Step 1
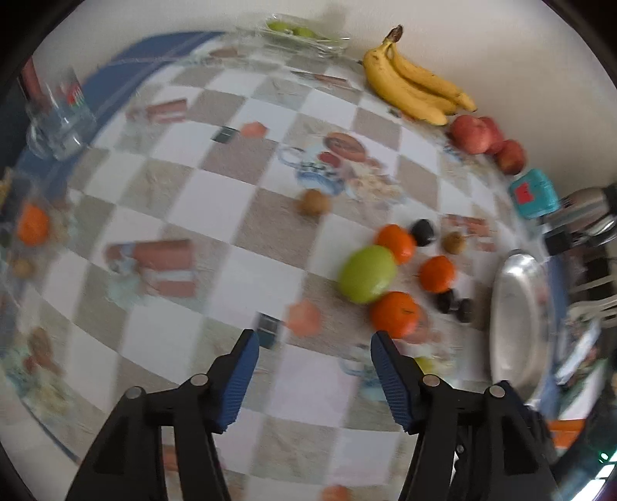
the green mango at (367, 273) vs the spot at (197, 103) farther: The spot at (197, 103).
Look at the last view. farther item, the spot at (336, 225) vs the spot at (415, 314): The spot at (336, 225).
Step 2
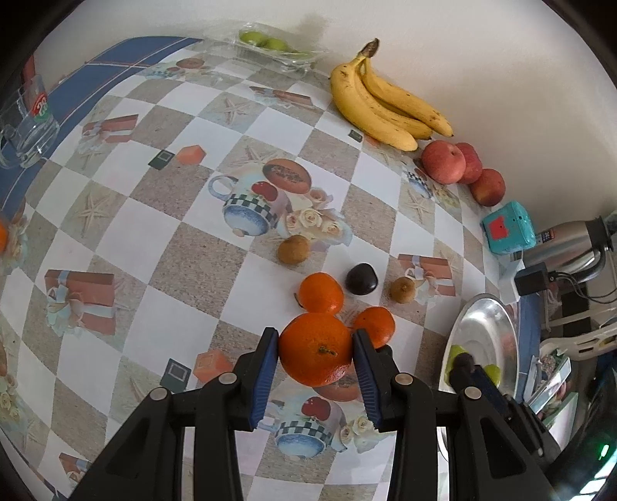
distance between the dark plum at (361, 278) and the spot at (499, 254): 34.4 cm.
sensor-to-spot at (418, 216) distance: 27.9 cm.
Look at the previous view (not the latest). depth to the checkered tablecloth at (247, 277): 18.2 cm.
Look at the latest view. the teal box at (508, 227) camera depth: 29.7 cm.
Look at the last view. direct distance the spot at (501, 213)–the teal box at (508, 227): 3.0 cm.
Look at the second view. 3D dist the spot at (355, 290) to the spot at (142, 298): 18.0 cm.
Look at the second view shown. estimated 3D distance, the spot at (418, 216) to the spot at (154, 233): 29.5 cm.
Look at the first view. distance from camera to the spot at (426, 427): 5.1 cm.
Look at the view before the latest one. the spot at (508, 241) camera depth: 28.3 cm.
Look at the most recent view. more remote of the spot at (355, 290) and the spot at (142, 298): The spot at (355, 290).
